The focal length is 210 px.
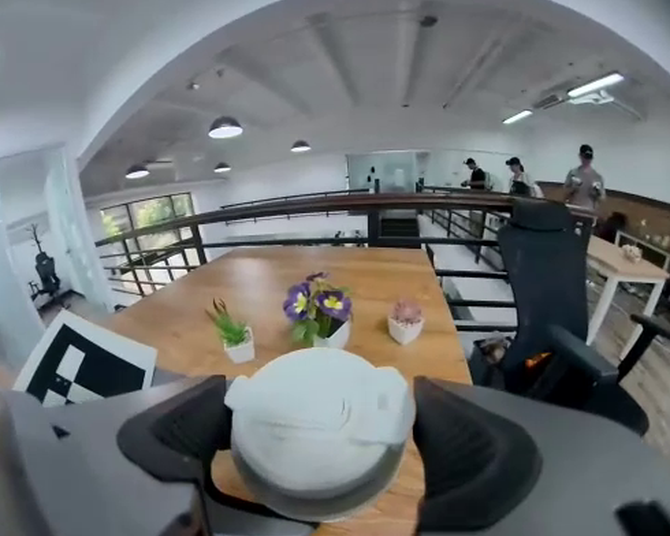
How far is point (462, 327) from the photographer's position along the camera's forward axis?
3.724 feet

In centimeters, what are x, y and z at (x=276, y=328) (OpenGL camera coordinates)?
(-12.5, -13.2, -42.5)

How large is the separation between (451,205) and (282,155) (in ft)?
18.408

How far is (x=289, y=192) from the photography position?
18.978 ft

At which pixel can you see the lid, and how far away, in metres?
(320, 404), 0.067 metres

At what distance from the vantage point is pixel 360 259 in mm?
795

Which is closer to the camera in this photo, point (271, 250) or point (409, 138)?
point (271, 250)

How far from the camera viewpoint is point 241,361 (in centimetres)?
32.6

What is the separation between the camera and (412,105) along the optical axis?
166.61 inches

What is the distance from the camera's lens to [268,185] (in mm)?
5723

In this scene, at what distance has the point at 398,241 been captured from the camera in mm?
1042

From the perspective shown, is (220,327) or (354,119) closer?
(220,327)

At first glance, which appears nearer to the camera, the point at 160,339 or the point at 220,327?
the point at 220,327

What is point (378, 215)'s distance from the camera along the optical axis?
3.272ft

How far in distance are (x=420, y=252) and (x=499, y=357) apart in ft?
1.996

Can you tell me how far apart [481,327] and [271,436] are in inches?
56.21

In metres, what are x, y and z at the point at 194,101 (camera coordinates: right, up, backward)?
(-2.451, 3.076, -2.697)

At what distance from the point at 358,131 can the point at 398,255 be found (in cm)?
530.7
